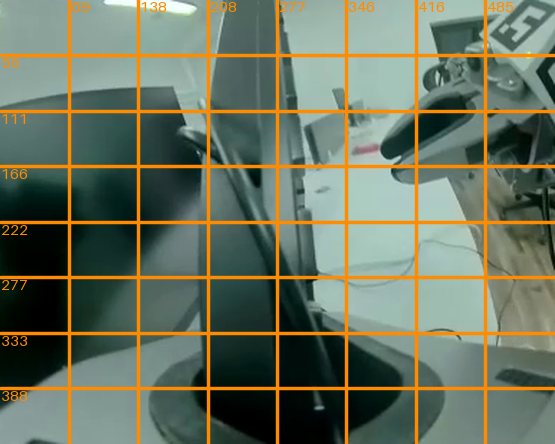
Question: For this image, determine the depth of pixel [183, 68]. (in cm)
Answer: 319.6 centimetres

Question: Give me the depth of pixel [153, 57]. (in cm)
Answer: 271.9 centimetres

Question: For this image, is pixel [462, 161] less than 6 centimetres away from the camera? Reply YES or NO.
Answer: NO

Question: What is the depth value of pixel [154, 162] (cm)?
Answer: 30.1 centimetres

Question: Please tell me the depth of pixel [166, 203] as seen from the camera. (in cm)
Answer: 32.0 centimetres

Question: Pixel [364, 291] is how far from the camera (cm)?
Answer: 38.6 centimetres

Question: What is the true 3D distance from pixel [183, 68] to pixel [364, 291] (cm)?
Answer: 442.5 centimetres

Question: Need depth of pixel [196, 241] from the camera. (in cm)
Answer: 37.7 centimetres

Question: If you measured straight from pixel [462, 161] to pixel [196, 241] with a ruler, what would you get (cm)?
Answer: 38.5 centimetres

